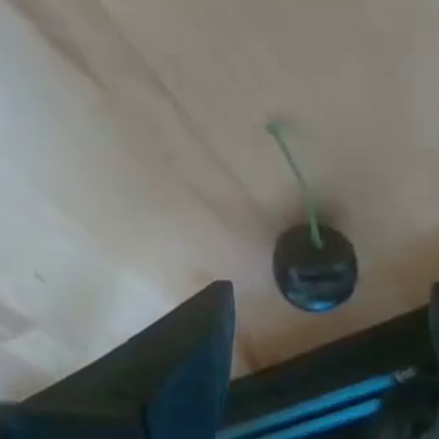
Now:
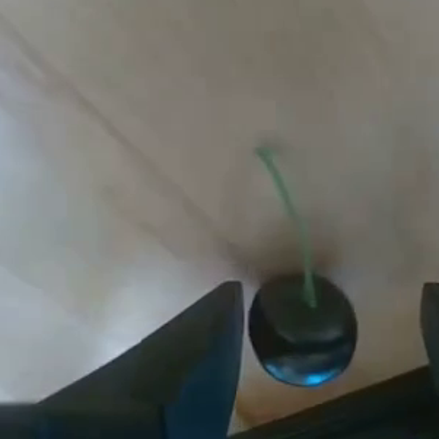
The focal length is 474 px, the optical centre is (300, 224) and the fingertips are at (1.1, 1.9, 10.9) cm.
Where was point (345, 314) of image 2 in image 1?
[347, 252]
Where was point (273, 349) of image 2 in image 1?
[290, 281]
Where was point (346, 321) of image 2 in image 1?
[348, 258]
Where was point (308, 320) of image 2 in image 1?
[317, 258]
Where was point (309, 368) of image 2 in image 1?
[320, 294]
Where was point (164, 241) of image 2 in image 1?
[205, 199]
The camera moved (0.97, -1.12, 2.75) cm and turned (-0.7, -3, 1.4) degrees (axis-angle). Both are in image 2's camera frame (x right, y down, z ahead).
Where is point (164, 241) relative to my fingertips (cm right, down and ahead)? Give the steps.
Same point in image 1: (205, 199)
Lens distortion: small
Without the rotation = (205, 199) rotated by (0.7, 3, -1.4) degrees = (230, 195)
Parallax in x = 230 − 164 = 66 px
Pixels from centre = 230 − 300 = -70 px
Depth = (focal length × move right − pixels from centre × move ahead) ÷ parallax = (474 × 0.97 − (-70) × 2.75) ÷ 66 = (459.78 − (-192.5)) ÷ 66 = 652.28 ÷ 66 = 9.9 cm
Right of the camera = (x − centre x) × depth ÷ focal length = (164 − 300) × 9.9 ÷ 474 = -2.8 cm
Down from the camera = (y − centre y) × depth ÷ focal length = (241 − 224) × 9.9 ÷ 474 = 0.4 cm
From the fingertips = (right, down, depth) − fingertips = (-2.8, 0.4, 9.9) − (1.1, 1.9, 10.9) = (-3.9, -1.5, -1.0) cm
Between the fingers? maybe
